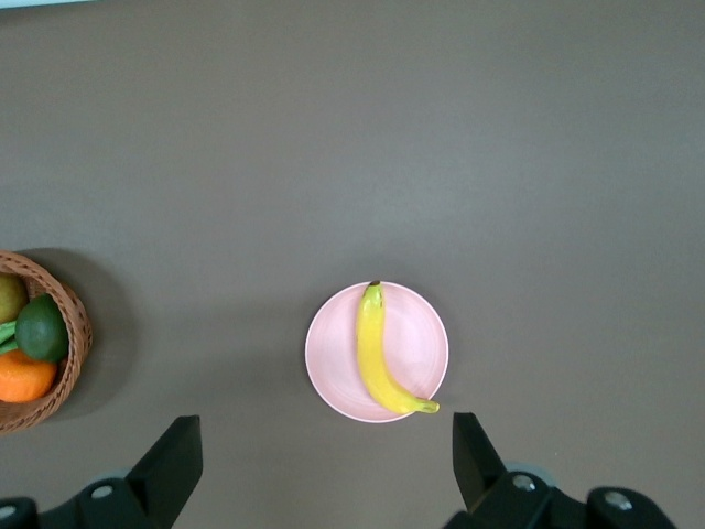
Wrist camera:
> what's the real distance pixel (248, 387) to pixel (600, 222)
I need it in m.
0.554 metres
> In this picture, how far from the camera is pixel (399, 420) (m)?
0.617 metres
> How far is pixel (674, 438) from me, looking through this camera (m)?
0.612 metres
> is pixel (293, 81) further away than 1 metre from cam
Nope
